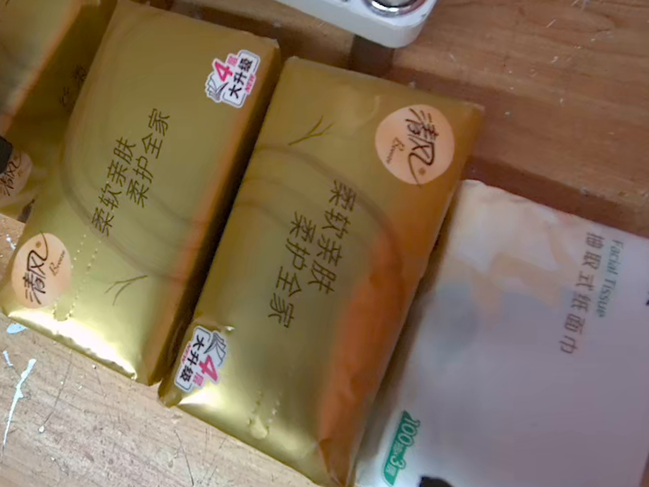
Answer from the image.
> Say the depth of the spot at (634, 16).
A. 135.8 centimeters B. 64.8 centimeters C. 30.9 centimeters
C. 30.9 centimeters
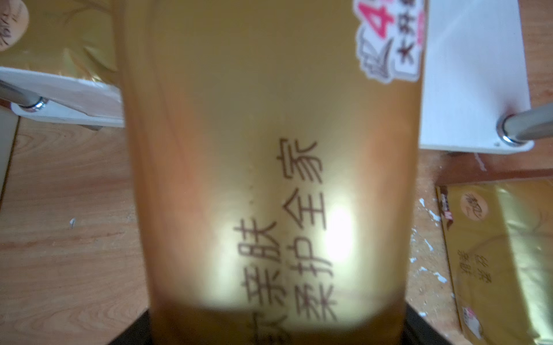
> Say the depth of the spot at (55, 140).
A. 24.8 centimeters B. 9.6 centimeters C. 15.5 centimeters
A. 24.8 centimeters
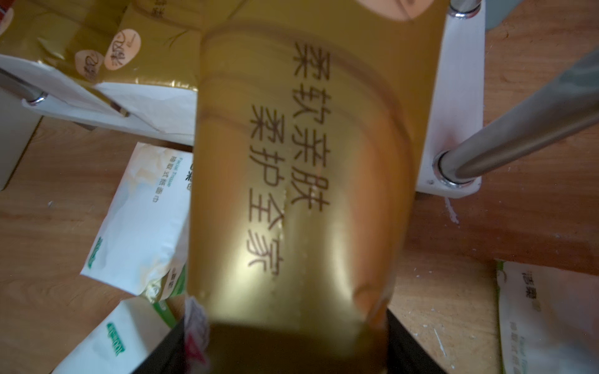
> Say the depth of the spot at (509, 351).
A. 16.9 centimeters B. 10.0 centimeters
A. 16.9 centimeters
